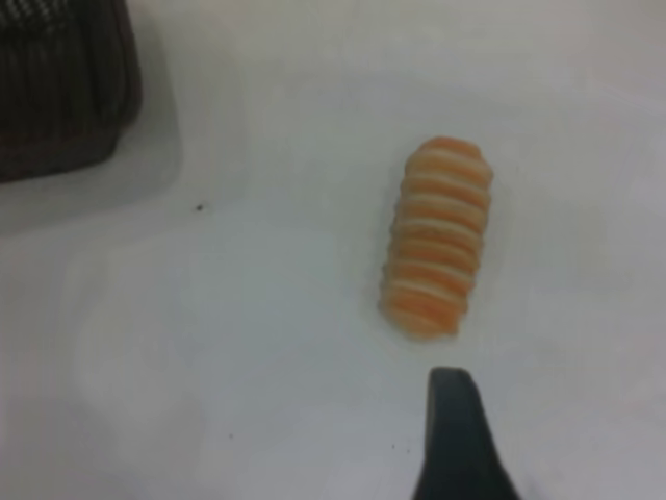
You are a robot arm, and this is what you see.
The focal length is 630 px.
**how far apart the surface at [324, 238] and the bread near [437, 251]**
9.4 cm

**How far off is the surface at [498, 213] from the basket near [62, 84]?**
33.7 cm

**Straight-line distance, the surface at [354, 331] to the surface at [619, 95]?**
28.0 cm

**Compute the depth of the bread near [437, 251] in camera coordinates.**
41.4 cm

